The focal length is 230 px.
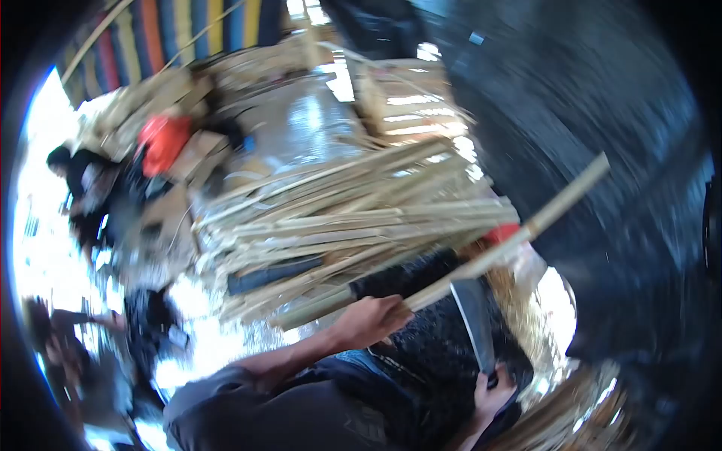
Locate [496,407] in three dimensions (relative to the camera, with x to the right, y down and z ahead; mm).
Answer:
(266, 358, 314)

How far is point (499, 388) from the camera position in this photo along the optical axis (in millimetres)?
317

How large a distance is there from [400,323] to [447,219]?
450mm

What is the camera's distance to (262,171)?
80.9 cm

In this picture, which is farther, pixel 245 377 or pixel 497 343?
pixel 497 343

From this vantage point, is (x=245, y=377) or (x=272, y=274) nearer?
(x=245, y=377)

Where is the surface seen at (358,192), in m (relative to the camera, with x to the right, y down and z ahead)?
(-0.027, -0.132, 0.742)

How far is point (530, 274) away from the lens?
0.923 meters

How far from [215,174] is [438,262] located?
2.998ft

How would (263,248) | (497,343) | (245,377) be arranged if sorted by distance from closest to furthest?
(245,377), (497,343), (263,248)

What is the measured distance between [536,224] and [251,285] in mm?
717

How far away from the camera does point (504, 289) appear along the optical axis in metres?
1.025

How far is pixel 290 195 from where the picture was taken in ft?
2.399

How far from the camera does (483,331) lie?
0.998ft

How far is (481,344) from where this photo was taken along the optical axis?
31.0cm

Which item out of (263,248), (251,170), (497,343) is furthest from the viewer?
(251,170)

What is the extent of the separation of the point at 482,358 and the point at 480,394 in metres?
0.098

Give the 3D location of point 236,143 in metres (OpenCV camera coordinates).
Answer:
(-0.609, -0.420, 0.898)

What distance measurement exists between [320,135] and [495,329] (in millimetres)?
955

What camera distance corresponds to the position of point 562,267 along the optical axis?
0.695 meters

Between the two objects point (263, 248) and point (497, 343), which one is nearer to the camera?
point (497, 343)

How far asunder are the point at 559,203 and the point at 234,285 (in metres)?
0.843

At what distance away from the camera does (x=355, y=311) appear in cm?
39.1
